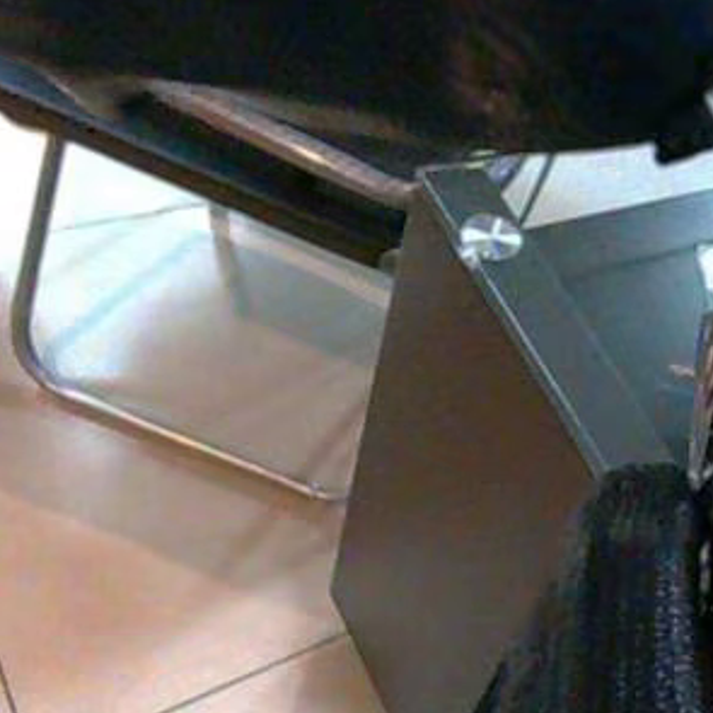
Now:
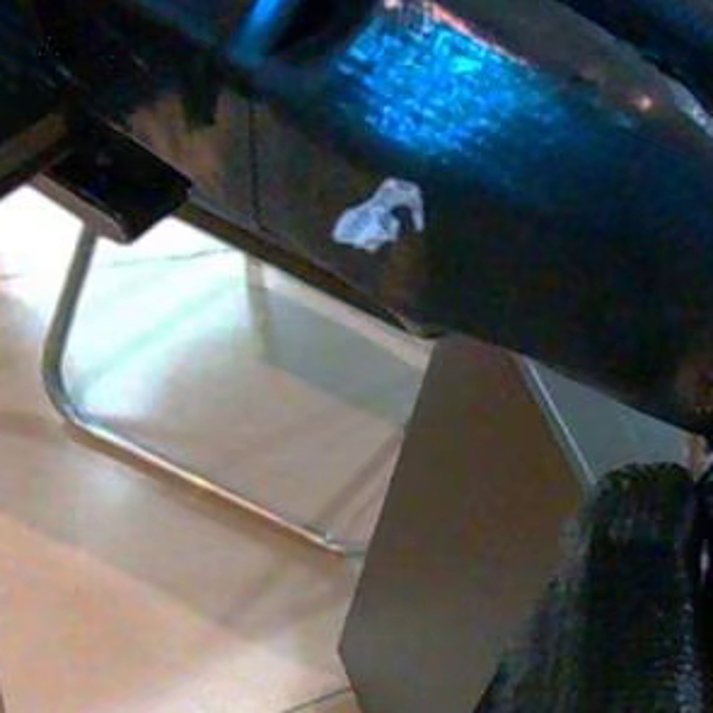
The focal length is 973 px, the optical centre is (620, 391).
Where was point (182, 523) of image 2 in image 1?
[167, 480]
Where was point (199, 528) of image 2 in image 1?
[184, 484]
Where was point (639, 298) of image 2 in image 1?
moved
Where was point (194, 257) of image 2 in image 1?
[157, 214]
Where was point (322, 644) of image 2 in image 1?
[315, 590]
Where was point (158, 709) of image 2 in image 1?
[157, 663]
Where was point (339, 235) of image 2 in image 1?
moved
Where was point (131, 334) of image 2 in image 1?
[100, 296]
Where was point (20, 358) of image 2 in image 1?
out of view
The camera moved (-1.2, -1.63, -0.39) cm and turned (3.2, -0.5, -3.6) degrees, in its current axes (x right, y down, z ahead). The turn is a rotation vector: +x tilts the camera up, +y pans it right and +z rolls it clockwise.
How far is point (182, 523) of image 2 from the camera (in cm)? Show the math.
Match in image 1: (167, 480)
Lens distortion: small
Without the rotation = (167, 480) rotated by (-3.2, 0.5, 3.6) degrees = (168, 506)
Disparity in y = 506 - 523 = -17 px
Pixels from centre = 506 - 391 = 115 px
Depth = (focal length * move down - pixels from centre * move ahead) / disparity = (973 * (-1.63) - 115 * (-0.39)) / (-17) = (-1585.99 - (-44.85)) / (-17) = -1541.14 / (-17) = 90.7 cm
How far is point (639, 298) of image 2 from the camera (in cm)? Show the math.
Match in image 1: it moved, so can't triangulate
Estimated depth ~ 6.7 cm
